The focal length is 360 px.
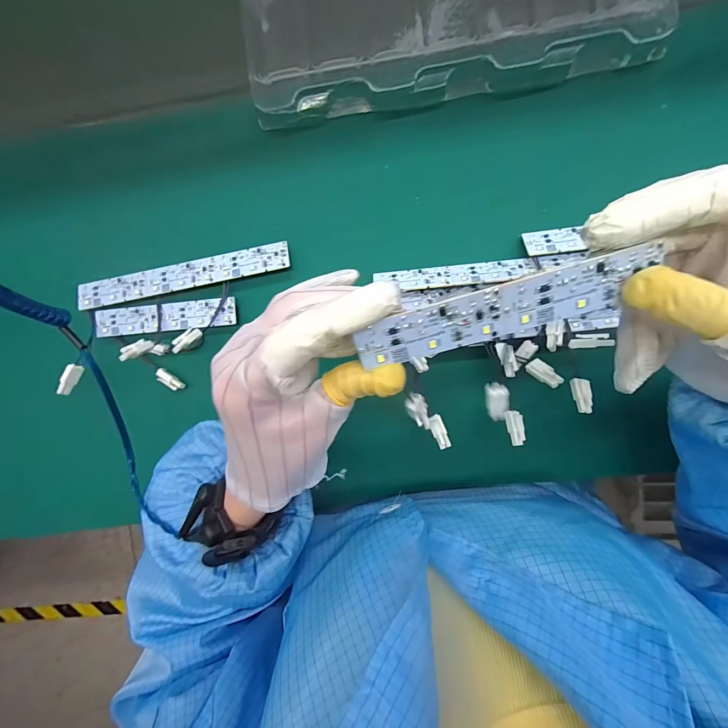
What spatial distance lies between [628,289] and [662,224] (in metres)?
0.03

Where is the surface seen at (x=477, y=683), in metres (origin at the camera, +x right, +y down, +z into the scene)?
(0.052, 0.147, 0.164)

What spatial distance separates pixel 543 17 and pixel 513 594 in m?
0.39

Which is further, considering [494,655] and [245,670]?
[245,670]

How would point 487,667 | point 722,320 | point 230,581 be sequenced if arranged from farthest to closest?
1. point 230,581
2. point 487,667
3. point 722,320

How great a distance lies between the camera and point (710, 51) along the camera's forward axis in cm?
55.5

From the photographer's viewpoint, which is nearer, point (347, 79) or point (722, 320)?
point (722, 320)

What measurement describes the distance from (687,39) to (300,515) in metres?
0.90

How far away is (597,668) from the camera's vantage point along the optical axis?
154 millimetres

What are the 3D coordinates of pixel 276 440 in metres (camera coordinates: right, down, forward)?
(-0.041, 0.036, 0.168)

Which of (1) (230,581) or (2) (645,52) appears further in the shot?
(2) (645,52)

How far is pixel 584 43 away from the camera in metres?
0.26

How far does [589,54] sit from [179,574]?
1.522ft

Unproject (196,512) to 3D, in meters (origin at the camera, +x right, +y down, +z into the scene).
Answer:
(-0.108, 0.096, 0.229)

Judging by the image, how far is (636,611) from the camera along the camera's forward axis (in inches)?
6.70

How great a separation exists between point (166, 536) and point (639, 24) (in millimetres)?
490

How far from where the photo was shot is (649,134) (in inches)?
25.84

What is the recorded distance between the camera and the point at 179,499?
0.25 meters

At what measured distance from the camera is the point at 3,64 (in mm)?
501

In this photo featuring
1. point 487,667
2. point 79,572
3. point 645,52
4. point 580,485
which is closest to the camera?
point 487,667

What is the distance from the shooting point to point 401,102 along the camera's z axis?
285 mm

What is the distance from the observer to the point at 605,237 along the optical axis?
0.14 m

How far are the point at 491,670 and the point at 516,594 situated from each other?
0.04 metres
